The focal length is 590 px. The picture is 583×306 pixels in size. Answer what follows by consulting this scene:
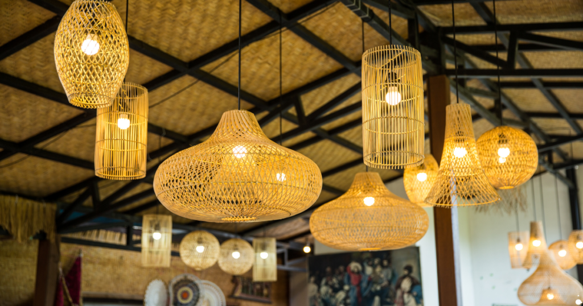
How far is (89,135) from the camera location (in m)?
7.35

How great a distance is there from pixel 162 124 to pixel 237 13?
2.25 metres

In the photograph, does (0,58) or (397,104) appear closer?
(397,104)

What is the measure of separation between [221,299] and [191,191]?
10398 millimetres

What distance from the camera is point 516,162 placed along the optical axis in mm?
4309

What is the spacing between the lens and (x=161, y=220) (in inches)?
320

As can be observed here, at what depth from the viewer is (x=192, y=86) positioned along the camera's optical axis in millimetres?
6676

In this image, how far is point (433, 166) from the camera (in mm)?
5336

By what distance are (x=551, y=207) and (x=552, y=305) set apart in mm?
4462

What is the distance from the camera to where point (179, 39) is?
5770mm

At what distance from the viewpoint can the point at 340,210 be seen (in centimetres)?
470

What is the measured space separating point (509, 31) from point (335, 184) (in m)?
5.92

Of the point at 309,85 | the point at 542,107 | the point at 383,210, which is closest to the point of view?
the point at 383,210

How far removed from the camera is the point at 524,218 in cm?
1286

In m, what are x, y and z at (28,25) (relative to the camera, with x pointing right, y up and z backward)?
(-2.20, 1.07, -4.96)

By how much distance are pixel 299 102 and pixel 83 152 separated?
114 inches

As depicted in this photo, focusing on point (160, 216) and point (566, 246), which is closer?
point (160, 216)

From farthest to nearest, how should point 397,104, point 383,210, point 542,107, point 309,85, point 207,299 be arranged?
point 207,299
point 542,107
point 309,85
point 383,210
point 397,104

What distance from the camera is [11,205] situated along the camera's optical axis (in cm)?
818

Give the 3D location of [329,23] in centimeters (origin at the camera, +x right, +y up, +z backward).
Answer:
(40, 136, -619)

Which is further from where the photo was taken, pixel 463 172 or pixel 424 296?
pixel 424 296

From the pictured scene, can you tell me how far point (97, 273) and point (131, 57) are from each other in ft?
18.6

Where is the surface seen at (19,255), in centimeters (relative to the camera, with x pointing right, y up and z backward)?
(-423, -158, -919)
